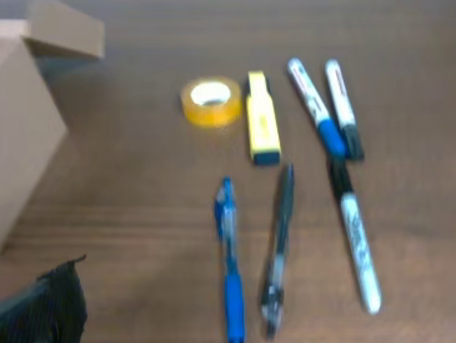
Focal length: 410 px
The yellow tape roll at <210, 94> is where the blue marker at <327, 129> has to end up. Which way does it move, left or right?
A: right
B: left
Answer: B: left
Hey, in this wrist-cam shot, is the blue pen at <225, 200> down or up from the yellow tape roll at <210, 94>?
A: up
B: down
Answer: B: down
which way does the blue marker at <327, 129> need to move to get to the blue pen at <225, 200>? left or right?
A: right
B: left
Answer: B: left
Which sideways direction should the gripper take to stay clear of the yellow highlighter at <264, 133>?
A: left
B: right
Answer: B: right
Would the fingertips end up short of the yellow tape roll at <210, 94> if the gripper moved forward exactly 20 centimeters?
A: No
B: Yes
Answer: B: Yes
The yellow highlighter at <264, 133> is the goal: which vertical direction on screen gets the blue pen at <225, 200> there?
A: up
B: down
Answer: A: up
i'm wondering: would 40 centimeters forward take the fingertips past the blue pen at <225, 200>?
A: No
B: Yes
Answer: B: Yes
